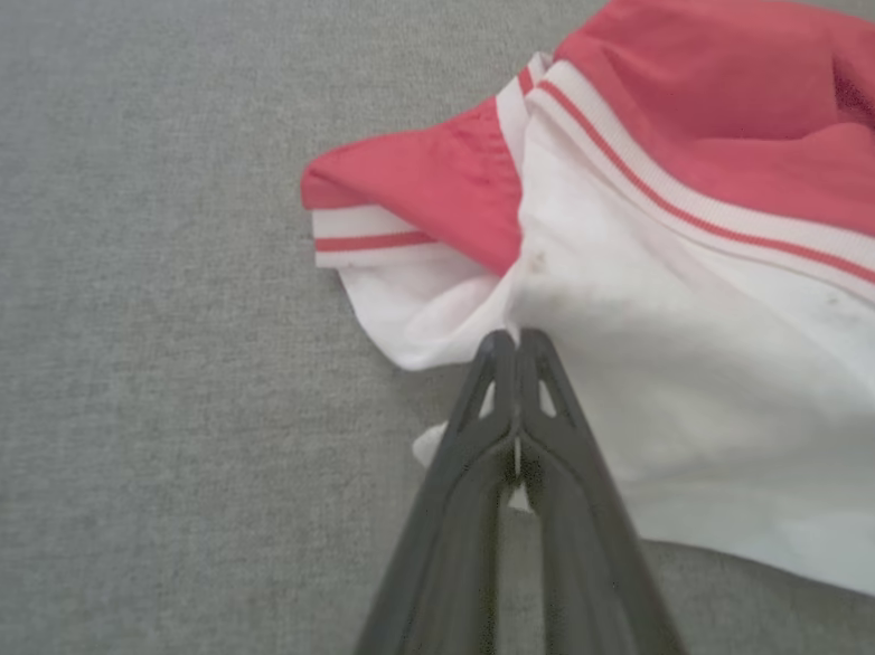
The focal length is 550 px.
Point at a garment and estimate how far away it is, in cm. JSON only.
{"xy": [695, 363], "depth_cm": 11.3}
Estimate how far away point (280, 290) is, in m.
0.148
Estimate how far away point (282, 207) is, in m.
0.162
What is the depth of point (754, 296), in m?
0.122
